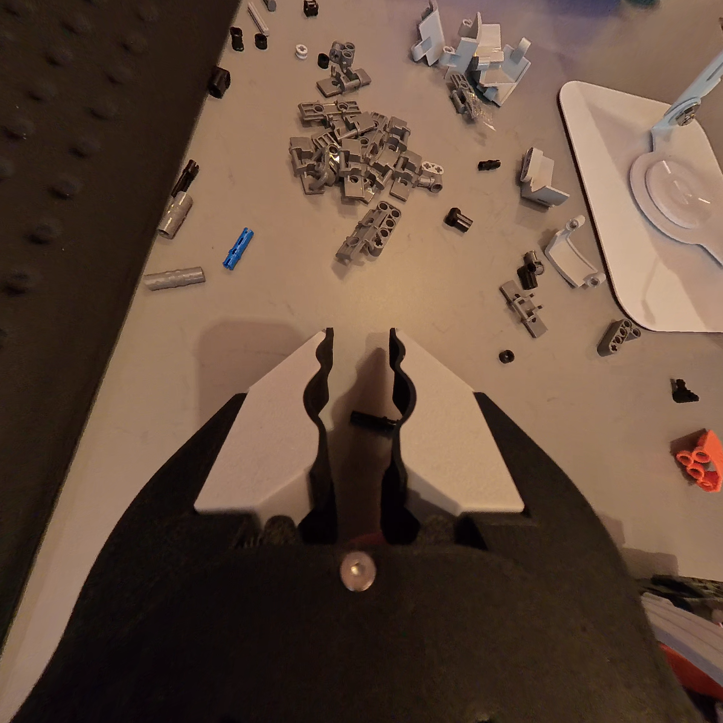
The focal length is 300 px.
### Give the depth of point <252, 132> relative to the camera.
0.176 m

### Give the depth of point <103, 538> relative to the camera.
0.115 m

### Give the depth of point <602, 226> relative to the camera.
0.222 m

